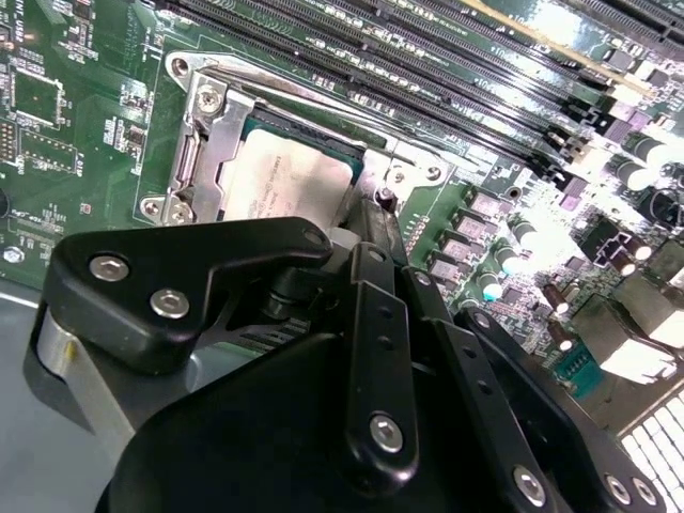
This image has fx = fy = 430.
> Work out how far the capacitors near (641, 149) is from the camera's viewpoint. Report lengths in mm. Digits only.
146
> How far does the camera sit from the cpu near (283, 182)? Report lengths in mm. Digits only.
152
> The spot at pixel (347, 297) to the cpu near (283, 182), how far? Report lengths in mm. Digits only.
66
> Say whether the spot at pixel (669, 348) is located less than 100 mm from the camera that shot this.
no
> Work out how far the spot at pixel (417, 357) is from the camera's viewpoint. Report lengths in mm. Digits only.
104
> Compute the depth of the spot at pixel (297, 429) in camera coordinates. Report lengths in mm. Digits only.
68
